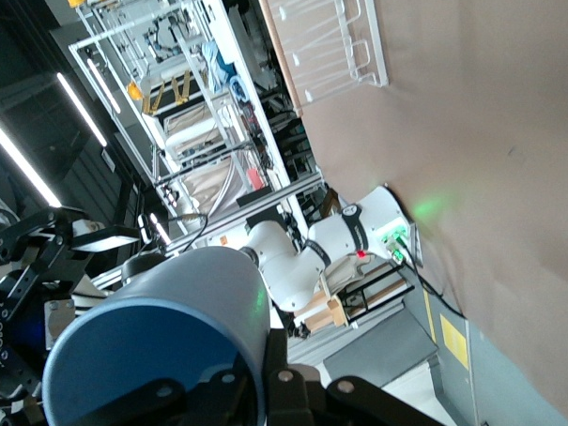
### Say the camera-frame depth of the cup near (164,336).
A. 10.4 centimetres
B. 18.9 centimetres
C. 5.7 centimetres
B.

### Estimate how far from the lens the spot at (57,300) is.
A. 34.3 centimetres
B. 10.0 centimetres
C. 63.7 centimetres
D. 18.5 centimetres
A.

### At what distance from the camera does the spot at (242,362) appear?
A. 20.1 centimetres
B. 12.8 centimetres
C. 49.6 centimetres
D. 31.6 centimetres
B.

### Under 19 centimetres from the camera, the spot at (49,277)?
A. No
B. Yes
A.

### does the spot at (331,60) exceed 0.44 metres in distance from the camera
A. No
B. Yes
B.

